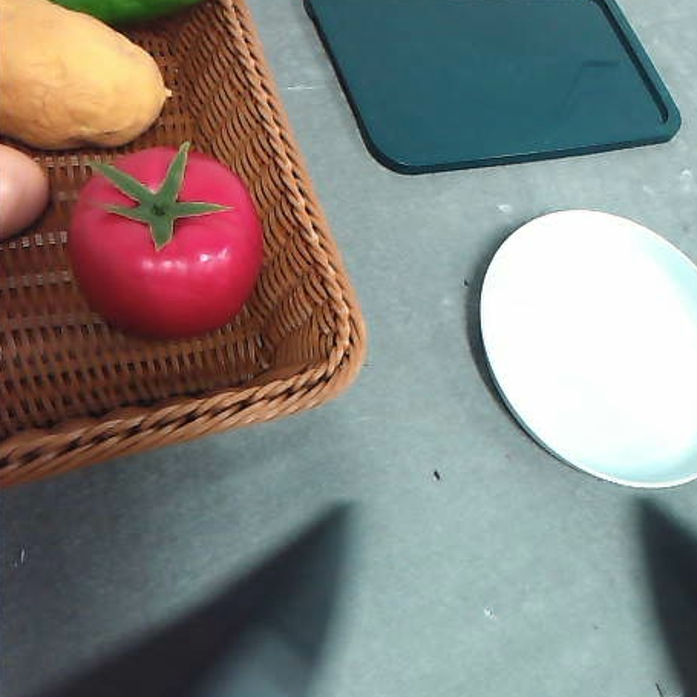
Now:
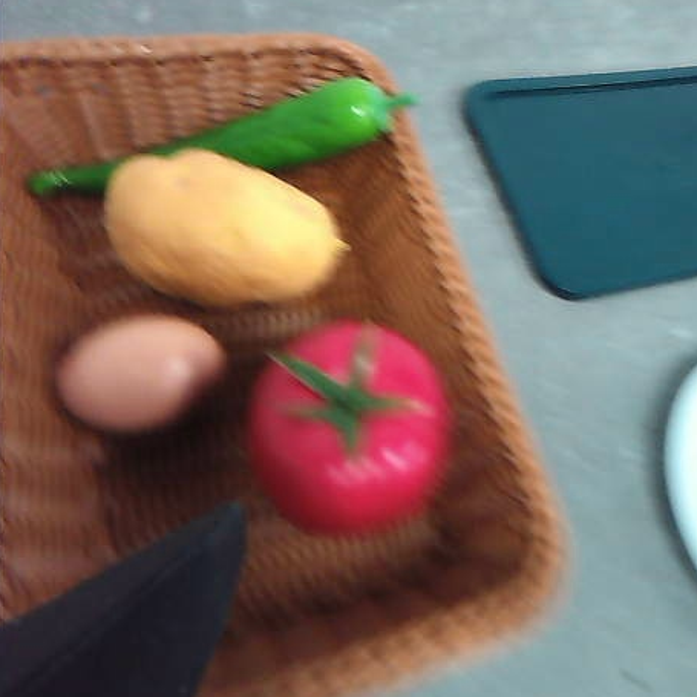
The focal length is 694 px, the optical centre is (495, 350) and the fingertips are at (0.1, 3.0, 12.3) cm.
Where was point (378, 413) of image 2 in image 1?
[189, 218]
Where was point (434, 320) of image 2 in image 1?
[259, 163]
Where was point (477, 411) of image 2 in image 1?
[295, 238]
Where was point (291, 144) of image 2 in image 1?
out of view
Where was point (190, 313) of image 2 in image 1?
[19, 148]
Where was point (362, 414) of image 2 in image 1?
[174, 219]
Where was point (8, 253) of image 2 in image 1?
out of view
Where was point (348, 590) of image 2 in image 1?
[173, 393]
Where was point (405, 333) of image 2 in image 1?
[229, 169]
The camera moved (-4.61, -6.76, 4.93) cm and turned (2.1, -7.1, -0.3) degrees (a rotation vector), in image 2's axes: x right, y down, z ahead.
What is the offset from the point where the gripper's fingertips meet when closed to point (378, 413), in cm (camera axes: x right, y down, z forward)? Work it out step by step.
Match in image 1: (189, 218)
Lens distortion: small
Corrected for the turn = (189, 218) rotated by (-2.1, 7.1, 0.3) degrees = (289, 248)
Parallax in y = 248 - 413 = -165 px
Pixels from centre = 248 - 350 = -102 px
Depth = (focal length · move down - pixels from centre · move ahead) / parallax = (694 · (-6.76) - (-102) · 4.93) / (-165) = (-4691.44 - (-502.86)) / (-165) = -4188.58 / (-165) = 25.4 cm
Right of the camera = (x - centre x) · depth / focal length = (378 - 495) · 25.4 / 694 = -4.3 cm
Down from the camera = (y - centre y) · depth / focal length = (413 - 350) · 25.4 / 694 = 2.3 cm
From the fingertips = (right, down, depth) - fingertips = (-4.3, 2.3, 25.4) - (0.1, 3.0, 12.3) = (-4.4, -0.7, 13.1) cm
Is that point where the fingertips would close? no
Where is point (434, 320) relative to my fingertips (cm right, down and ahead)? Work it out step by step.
Match in image 1: (259, 163)
Lens distortion: small
Corrected for the turn = (259, 163) rotated by (-2.1, 7.1, 0.3) degrees = (354, 195)
Parallax in y = 195 - 320 = -125 px
Pixels from centre = 195 - 350 = -155 px
Depth = (focal length · move down - pixels from centre · move ahead) / parallax = (694 · (-6.76) - (-155) · 4.93) / (-125) = (-4691.44 - (-764.15)) / (-125) = -3927.29 / (-125) = 31.4 cm
Right of the camera = (x - centre x) · depth / focal length = (434 - 495) · 31.4 / 694 = -2.8 cm
Down from the camera = (y - centre y) · depth / focal length = (320 - 350) · 31.4 / 694 = -1.4 cm
From the fingertips = (right, down, depth) - fingertips = (-2.8, -1.4, 31.4) - (0.1, 3.0, 12.3) = (-2.9, -4.4, 19.1) cm
Is that point where the fingertips would close? no
